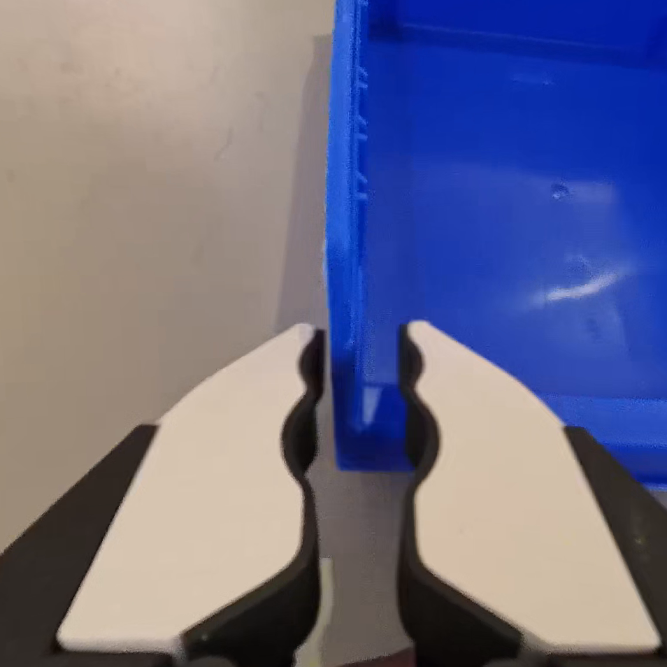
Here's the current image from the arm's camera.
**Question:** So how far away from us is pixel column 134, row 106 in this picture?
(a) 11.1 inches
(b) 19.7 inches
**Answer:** a

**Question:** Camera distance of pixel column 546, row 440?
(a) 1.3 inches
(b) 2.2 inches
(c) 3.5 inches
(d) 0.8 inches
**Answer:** c

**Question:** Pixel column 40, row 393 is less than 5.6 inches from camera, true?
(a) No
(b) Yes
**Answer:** a

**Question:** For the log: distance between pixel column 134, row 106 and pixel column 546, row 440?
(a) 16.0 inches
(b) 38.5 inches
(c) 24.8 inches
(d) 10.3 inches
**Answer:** d

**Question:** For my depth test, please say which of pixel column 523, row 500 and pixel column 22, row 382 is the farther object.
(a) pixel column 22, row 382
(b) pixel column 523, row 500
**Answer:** a

